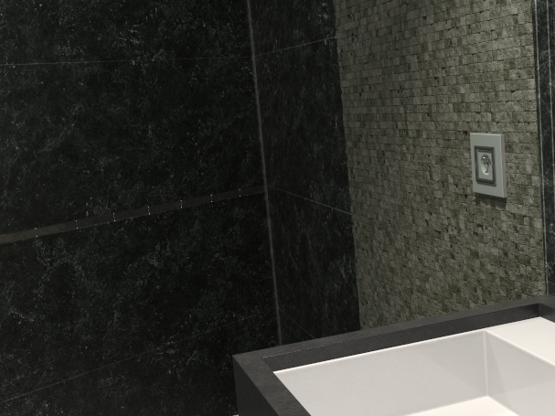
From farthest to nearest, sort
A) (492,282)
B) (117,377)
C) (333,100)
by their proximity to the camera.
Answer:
(117,377)
(333,100)
(492,282)

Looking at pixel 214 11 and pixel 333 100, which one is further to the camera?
pixel 214 11

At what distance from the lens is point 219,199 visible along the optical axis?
10.9 feet

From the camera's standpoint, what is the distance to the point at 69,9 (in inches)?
112

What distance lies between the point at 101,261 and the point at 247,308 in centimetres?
73

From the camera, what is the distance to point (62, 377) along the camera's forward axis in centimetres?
290

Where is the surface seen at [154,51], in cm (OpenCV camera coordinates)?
(-46, -59, 309)

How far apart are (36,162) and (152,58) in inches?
23.8

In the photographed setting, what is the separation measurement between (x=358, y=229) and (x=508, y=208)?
90cm

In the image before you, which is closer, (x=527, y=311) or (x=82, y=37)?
(x=527, y=311)

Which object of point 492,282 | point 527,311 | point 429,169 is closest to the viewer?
point 527,311

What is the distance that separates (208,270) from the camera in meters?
3.31

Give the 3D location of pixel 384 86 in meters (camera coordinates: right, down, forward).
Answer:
(0.29, -0.33, 2.12)

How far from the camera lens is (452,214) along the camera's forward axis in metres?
1.83

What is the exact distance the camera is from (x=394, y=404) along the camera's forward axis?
138 cm

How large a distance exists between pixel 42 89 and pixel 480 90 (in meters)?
1.69

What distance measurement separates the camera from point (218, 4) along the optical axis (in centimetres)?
328

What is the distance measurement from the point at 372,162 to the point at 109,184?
3.73ft

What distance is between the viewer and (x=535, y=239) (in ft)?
4.94

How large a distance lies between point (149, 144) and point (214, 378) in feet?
3.30

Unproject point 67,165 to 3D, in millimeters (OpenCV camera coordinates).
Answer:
(-726, -147, 2877)

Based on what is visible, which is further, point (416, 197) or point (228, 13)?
point (228, 13)

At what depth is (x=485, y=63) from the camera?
63.1 inches
